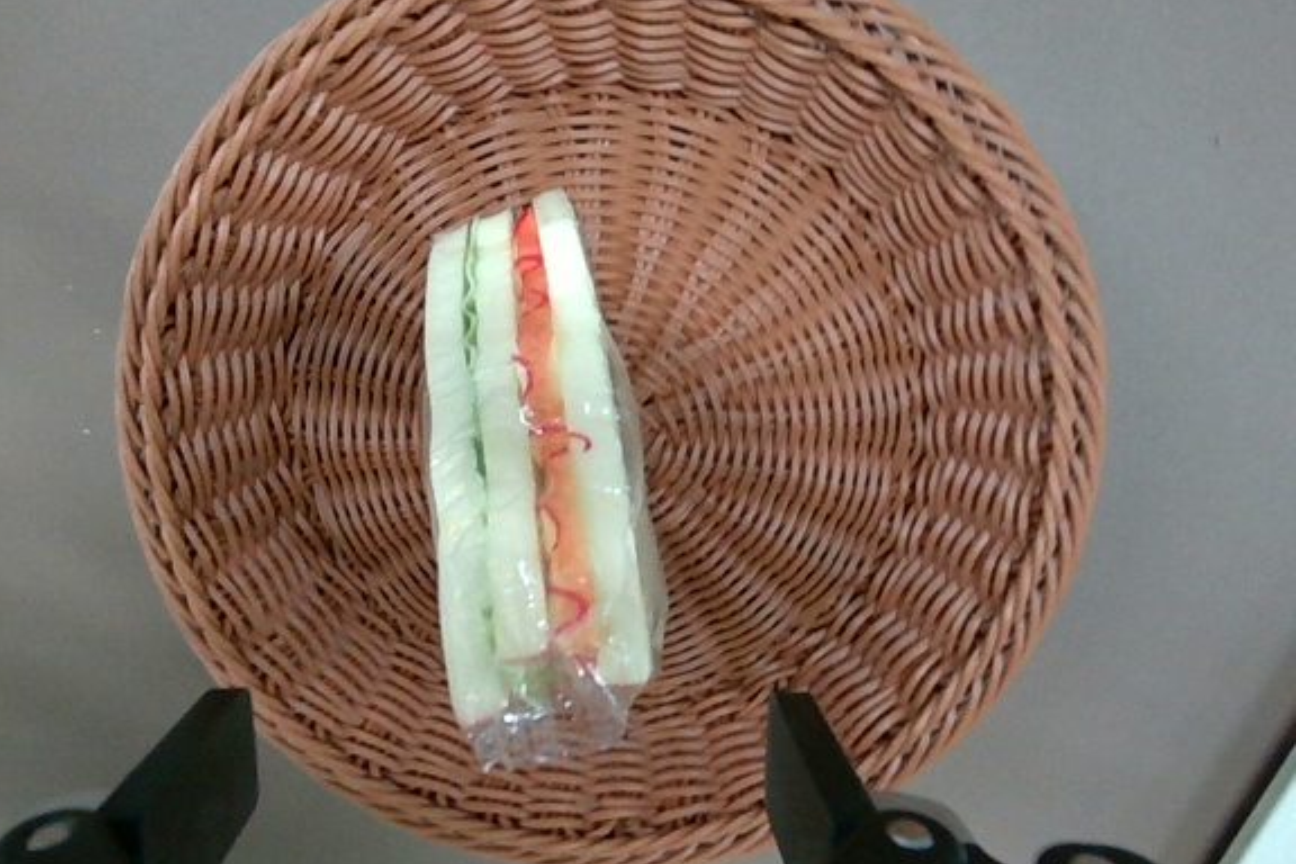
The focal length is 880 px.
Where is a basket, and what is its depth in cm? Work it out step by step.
Pixel: (871, 327)
Opposite edges: (166, 597), (1051, 183)
Size in the image = sqrt((1051 - 166)^2 + (597 - 183)^2) = 977 px
Real size ≈ 28.7 cm
Depth = focal length * real size / size in the image = 880 * 28.7 / 977 = 25.9 cm
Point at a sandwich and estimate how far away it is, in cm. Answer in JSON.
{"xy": [534, 473], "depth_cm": 21.5}
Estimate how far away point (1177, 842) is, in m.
0.34
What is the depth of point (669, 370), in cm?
28.9
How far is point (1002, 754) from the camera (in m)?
0.34
